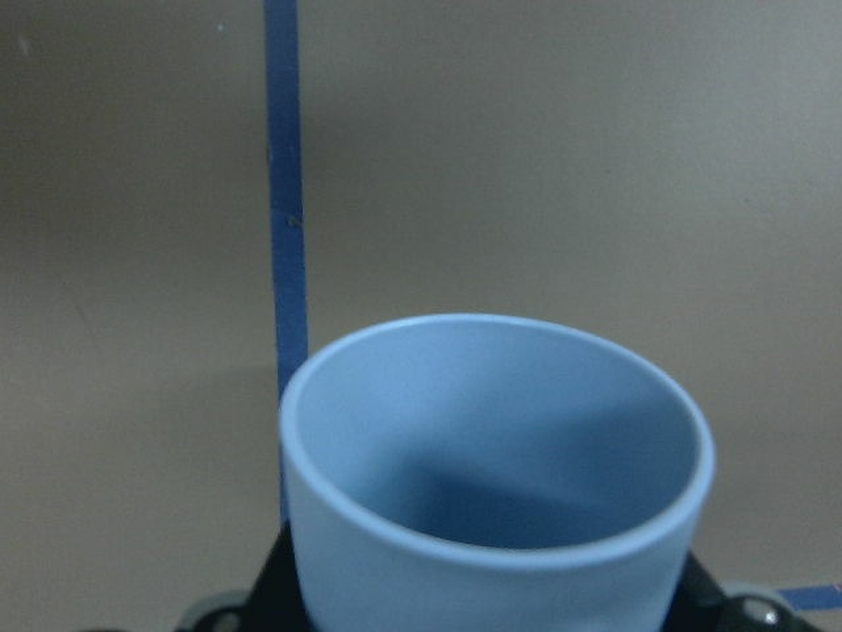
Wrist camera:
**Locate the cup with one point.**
(494, 461)

